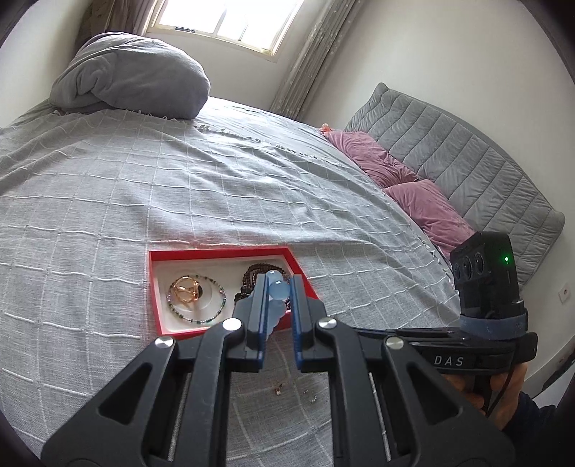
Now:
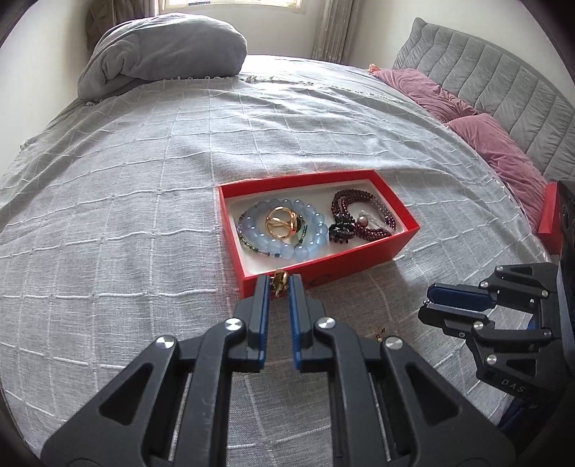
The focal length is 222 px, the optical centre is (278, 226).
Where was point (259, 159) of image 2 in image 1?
[189, 221]
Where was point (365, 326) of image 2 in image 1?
[265, 381]
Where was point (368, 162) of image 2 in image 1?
[290, 233]
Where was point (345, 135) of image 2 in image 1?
[275, 202]
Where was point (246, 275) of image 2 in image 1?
[163, 330]
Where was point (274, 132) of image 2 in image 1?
[209, 193]
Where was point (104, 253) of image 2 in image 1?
[48, 285]
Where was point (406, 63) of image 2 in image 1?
[359, 125]
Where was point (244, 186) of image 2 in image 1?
[168, 253]
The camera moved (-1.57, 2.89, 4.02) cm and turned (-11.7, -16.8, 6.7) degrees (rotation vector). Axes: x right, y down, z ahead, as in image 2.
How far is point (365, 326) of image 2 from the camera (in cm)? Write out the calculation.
Same point in image 1: (265, 381)
Lens distortion: too large to triangulate
Estimated depth: about 17.7 cm
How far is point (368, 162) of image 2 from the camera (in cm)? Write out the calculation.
Same point in image 1: (290, 233)
Lens distortion: too large to triangulate
Estimated depth: about 33.8 cm
